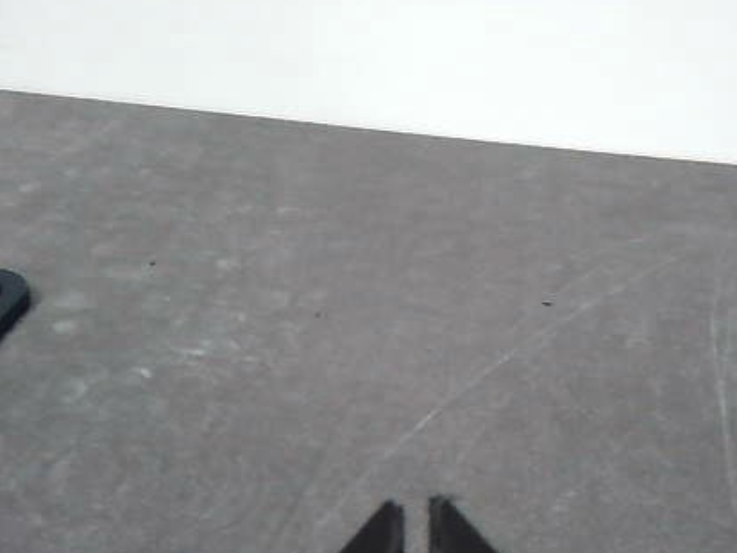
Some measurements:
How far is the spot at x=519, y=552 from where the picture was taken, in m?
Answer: Approx. 0.29 metres
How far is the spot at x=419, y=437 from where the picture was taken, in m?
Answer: Approx. 0.34 metres
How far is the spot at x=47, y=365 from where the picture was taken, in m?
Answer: Approx. 0.38 metres
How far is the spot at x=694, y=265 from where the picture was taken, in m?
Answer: Approx. 0.52 metres
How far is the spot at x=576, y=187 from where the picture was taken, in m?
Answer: Approx. 0.63 metres
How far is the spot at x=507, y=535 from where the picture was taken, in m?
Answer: Approx. 0.30 metres
